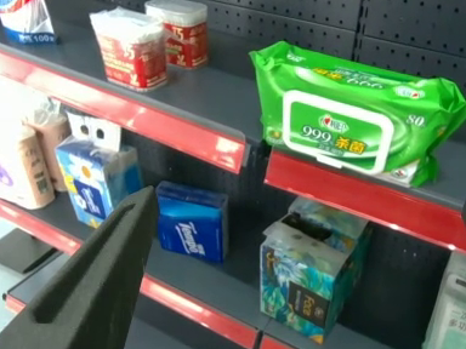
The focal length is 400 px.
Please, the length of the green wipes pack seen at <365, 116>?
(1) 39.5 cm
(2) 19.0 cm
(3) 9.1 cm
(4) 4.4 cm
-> 2
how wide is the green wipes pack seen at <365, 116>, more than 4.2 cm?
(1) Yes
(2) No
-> 1
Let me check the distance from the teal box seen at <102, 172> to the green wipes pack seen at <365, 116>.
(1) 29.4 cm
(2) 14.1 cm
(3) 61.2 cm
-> 3
